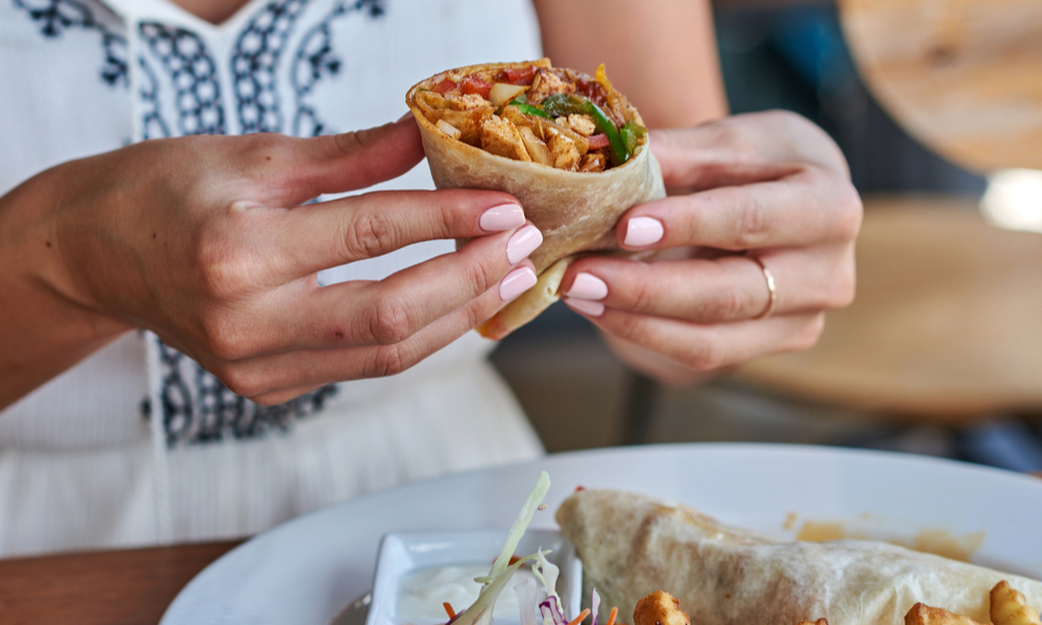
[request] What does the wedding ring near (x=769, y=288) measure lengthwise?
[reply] about 1.8 cm
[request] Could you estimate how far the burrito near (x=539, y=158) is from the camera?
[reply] about 30.4 cm
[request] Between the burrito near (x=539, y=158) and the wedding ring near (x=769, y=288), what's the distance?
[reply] about 9.4 cm
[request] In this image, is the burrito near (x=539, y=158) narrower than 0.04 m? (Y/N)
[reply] N
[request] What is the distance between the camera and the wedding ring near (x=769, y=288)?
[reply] about 35.6 cm
